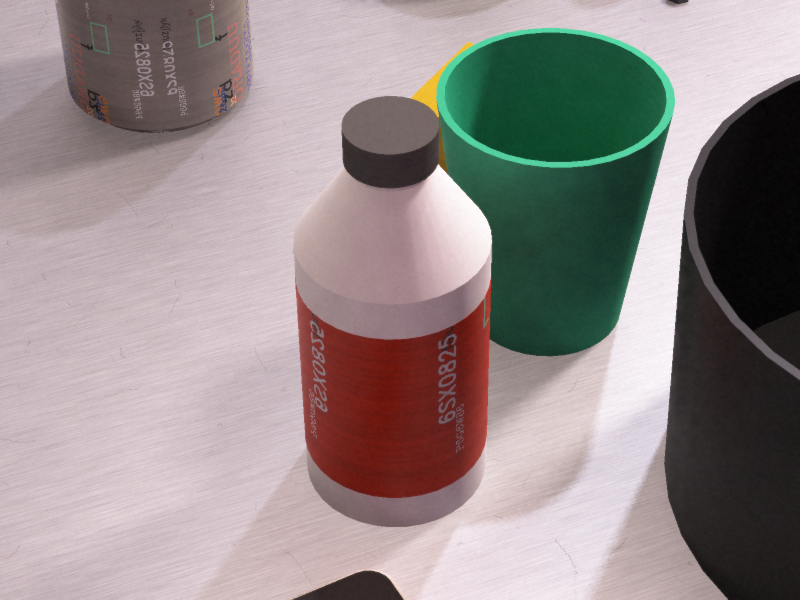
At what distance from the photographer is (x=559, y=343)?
717 mm

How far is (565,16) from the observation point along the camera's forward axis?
0.895 meters

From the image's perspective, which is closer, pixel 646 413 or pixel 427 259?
pixel 427 259

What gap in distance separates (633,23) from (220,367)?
11.41 inches

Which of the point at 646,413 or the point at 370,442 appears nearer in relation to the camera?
the point at 370,442

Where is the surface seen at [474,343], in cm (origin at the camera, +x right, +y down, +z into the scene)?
(2.4, 1.4, 62.0)

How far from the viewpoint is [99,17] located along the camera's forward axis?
2.587ft

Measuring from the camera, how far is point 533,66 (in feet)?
2.345

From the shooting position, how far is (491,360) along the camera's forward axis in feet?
2.366

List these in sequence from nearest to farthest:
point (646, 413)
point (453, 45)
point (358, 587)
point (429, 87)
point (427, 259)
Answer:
point (427, 259) < point (358, 587) < point (646, 413) < point (429, 87) < point (453, 45)

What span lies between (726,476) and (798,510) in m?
0.032

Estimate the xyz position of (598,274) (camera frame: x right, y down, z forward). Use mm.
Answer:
(72, -9, 694)

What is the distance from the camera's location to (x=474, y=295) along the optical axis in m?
0.606

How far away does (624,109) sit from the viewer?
71.0 cm

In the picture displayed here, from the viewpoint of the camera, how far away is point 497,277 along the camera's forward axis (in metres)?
0.698

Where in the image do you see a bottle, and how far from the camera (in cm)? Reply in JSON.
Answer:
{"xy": [393, 324], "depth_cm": 59.6}

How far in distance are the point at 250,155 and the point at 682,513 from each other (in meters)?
0.269

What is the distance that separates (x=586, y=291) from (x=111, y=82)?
0.238 m
